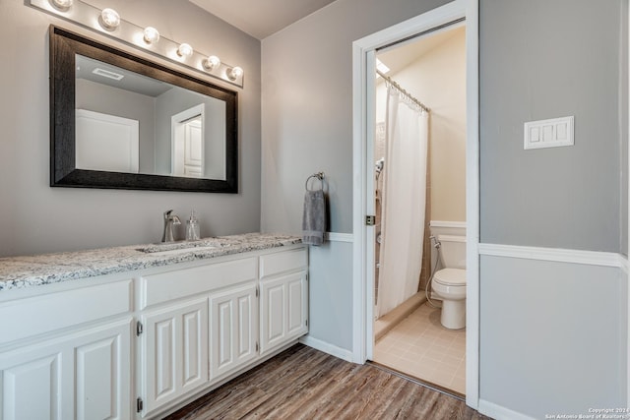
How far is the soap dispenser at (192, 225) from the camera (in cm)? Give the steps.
Opposite edges: (193, 209), (193, 241)
Real span: about 21.1 cm
Span in the image = 241 - 209 = 32 px
Focal length: about 300 px
Distance from the camera = focal length * real span / span in the image = 300 * 21.1 / 32 = 197.8 cm
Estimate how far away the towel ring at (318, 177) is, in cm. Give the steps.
Opposite edges: (304, 185), (323, 173)
Real span: about 16.3 cm
Span in the image = sqrt((323 - 304)^2 + (185 - 173)^2) = 22 px
Distance from the camera = focal length * real span / span in the image = 300 * 16.3 / 22 = 222.3 cm
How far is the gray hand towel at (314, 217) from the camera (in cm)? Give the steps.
Opposite edges: (314, 190), (314, 245)
Real span: about 38.1 cm
Span in the image = 245 - 190 = 55 px
Distance from the camera = focal length * real span / span in the image = 300 * 38.1 / 55 = 207.8 cm
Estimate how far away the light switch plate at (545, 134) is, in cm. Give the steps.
Opposite edges: (523, 135), (574, 130)
Real span: about 22.8 cm
Span in the image = sqrt((574 - 523)^2 + (135 - 130)^2) = 51 px
Distance from the camera = focal length * real span / span in the image = 300 * 22.8 / 51 = 134.1 cm
